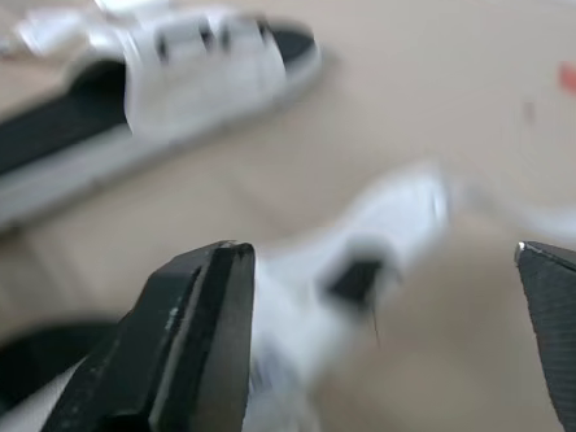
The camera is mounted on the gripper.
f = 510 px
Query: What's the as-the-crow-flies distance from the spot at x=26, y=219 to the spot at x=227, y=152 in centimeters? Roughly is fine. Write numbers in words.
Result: eleven centimetres
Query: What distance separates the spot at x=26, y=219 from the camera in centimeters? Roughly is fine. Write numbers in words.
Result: twenty-eight centimetres
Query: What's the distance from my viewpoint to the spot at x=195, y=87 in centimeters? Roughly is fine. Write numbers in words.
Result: twenty-nine centimetres
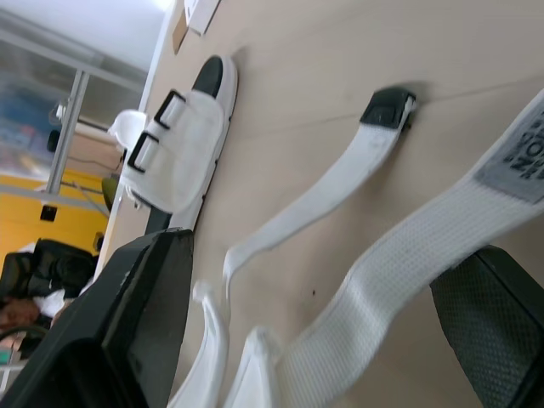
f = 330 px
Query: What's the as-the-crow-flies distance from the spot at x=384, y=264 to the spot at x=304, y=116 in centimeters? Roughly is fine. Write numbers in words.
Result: twelve centimetres
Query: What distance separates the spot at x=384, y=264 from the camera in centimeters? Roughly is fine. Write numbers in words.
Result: eight centimetres
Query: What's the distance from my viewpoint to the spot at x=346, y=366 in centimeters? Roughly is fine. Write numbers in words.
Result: eight centimetres
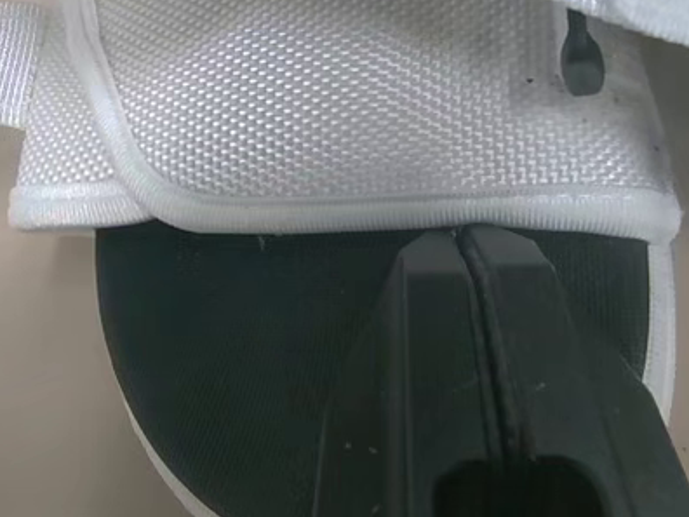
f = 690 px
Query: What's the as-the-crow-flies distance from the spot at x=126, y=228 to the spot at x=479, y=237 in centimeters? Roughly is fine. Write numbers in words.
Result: seven centimetres
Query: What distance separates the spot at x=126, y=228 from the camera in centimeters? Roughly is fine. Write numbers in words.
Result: twelve centimetres
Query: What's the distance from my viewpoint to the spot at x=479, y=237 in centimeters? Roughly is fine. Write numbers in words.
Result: eight centimetres
